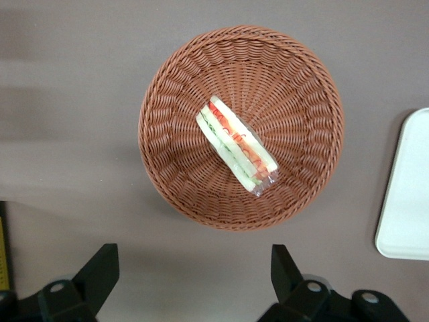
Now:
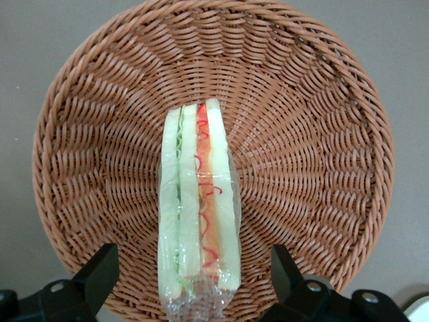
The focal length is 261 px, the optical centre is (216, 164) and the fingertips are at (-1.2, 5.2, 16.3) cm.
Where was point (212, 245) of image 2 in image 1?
[255, 158]
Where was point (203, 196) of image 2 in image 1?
[238, 142]
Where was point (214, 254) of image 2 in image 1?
[258, 160]
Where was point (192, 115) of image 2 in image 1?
[208, 111]
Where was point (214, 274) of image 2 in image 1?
[263, 167]
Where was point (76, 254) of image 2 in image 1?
[201, 214]
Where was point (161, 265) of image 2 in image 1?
[241, 179]
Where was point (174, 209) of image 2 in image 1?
[230, 156]
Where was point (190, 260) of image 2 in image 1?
[250, 169]
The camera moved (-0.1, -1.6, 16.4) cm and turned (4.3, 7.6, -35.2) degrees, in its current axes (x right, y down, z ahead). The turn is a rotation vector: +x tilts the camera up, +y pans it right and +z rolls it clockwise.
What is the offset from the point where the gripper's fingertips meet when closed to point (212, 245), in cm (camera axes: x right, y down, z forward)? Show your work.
In image 1: (255, 158)
Lens distortion: small
Without the rotation = (255, 158) rotated by (-4.3, -7.6, 35.2) degrees = (213, 190)
Shift in y = 190 − 245 = -55 px
Pixels from centre = 190 − 164 = 26 px
Depth = (focal length × move down − pixels from centre × move ahead) / shift = (261 × (-1.6) − 26 × 16.4) / (-55) = (-417.6 − 426.4) / (-55) = -844 / (-55) = 15.3 cm
Right of the camera = (x − centre x) × depth / focal length = (212 − 216) × 15.3 / 261 = -0.2 cm
Down from the camera = (y − centre y) × depth / focal length = (245 − 164) × 15.3 / 261 = 4.7 cm
From the fingertips = (right, down, depth) − fingertips = (-0.2, 4.7, 15.3) − (-1.2, 5.2, 16.3) = (1.0, -0.5, -1.0) cm
Is that point where the fingertips would close? yes
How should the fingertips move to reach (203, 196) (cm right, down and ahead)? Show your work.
In image 1: (238, 142)
Lens distortion: small
Without the rotation = (238, 142) rotated by (-4.3, -7.6, 35.2) degrees = (208, 167)
Shift in y = 167 − 196 = -29 px
Pixels from centre = 167 − 164 = 3 px
Depth = (focal length × move down − pixels from centre × move ahead) / shift = (261 × (-1.6) − 3 × 16.4) / (-29) = (-417.6 − 49.2) / (-29) = -466.8 / (-29) = 16.1 cm
Right of the camera = (x − centre x) × depth / focal length = (203 − 216) × 16.1 / 261 = -0.8 cm
Down from the camera = (y − centre y) × depth / focal length = (196 − 164) × 16.1 / 261 = 2.0 cm
From the fingertips = (right, down, depth) − fingertips = (-0.8, 2.0, 16.1) − (-1.2, 5.2, 16.3) = (0.4, -3.2, -0.2) cm
Is that point where the fingertips would close? no
